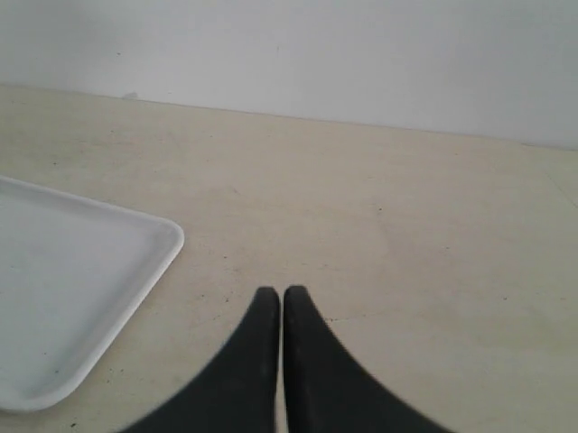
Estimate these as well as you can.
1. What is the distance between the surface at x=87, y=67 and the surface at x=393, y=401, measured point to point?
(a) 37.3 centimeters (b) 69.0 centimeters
(b)
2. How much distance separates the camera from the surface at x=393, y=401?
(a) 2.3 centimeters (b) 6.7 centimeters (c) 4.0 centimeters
(b)
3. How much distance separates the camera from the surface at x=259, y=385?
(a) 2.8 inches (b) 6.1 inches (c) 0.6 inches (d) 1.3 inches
(a)
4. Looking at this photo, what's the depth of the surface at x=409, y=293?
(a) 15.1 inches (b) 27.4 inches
(a)
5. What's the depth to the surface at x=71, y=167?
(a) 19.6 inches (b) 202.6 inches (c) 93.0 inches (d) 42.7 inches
(a)
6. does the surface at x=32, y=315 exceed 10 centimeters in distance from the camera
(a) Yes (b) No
(a)
